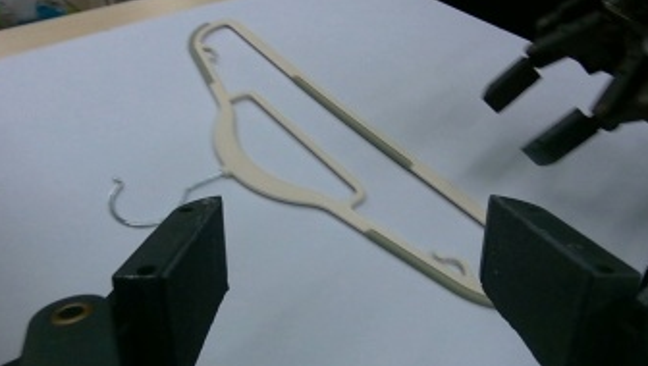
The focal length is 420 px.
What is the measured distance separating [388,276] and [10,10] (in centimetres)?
197.9

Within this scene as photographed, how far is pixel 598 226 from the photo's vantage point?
31.5cm

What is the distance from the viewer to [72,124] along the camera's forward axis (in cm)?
32.2

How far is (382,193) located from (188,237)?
0.240 meters

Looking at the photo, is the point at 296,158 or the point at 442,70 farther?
the point at 442,70

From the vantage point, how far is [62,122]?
1.057 ft

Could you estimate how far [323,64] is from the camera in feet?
1.405

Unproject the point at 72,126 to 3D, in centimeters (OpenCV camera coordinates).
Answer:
(-19.4, -4.4, 32.1)

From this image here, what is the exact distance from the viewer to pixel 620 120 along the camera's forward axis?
0.243 meters

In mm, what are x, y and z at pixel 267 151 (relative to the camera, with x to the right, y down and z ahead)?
(-44, -25, 327)

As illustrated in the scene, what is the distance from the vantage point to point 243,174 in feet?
0.995

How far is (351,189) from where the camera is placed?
31.0cm

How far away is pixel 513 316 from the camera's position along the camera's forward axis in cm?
8.7

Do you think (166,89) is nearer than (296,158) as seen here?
No

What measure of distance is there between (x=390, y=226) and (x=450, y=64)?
25.3 centimetres

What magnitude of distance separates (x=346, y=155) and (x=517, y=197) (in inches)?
5.44

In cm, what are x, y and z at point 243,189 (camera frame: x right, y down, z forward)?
(-5.7, 0.5, 29.6)

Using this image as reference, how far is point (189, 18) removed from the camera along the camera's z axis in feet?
1.519

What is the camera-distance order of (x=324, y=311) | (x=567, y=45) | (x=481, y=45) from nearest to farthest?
(x=324, y=311) < (x=567, y=45) < (x=481, y=45)

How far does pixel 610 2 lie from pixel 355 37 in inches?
10.33

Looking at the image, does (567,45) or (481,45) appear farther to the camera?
(481,45)

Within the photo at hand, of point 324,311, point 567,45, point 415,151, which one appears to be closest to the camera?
point 324,311

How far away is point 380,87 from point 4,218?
1.049ft
